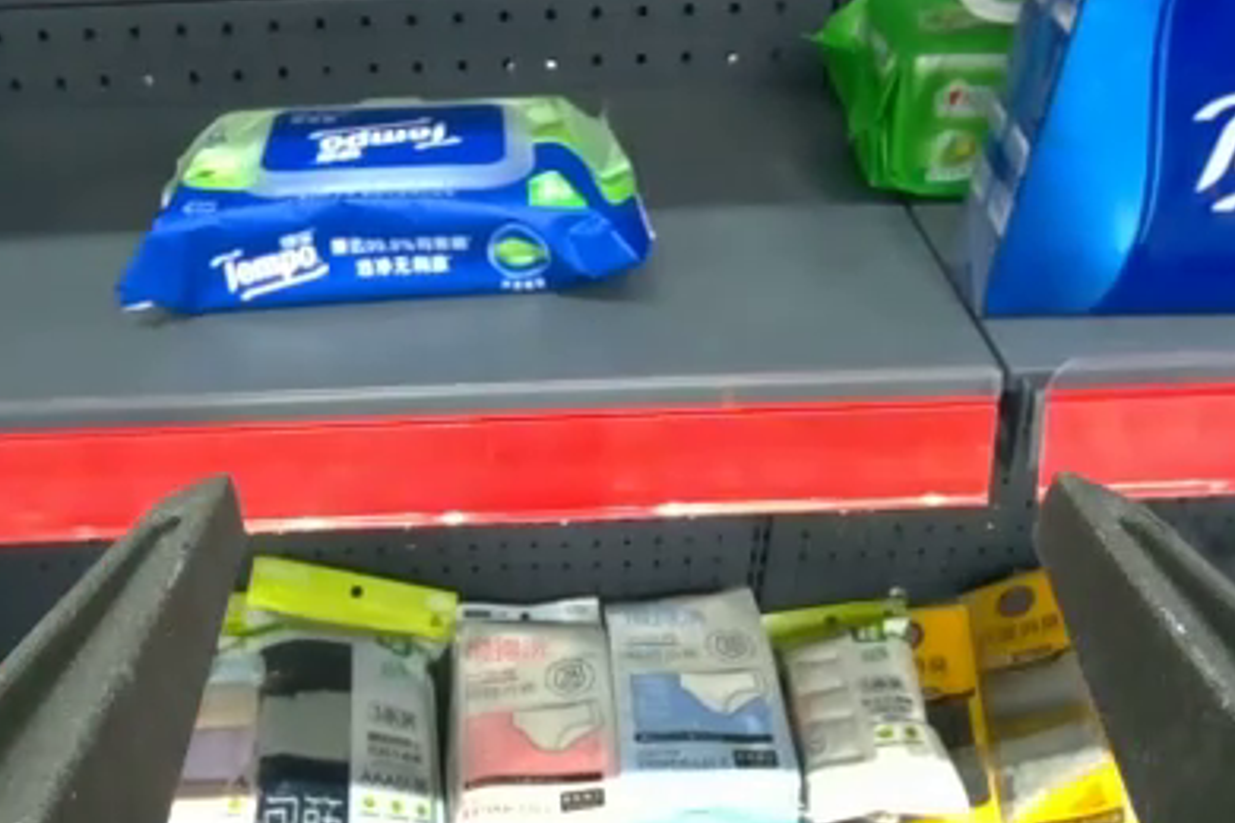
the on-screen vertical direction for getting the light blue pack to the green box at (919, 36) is up
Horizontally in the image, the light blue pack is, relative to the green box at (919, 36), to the left.
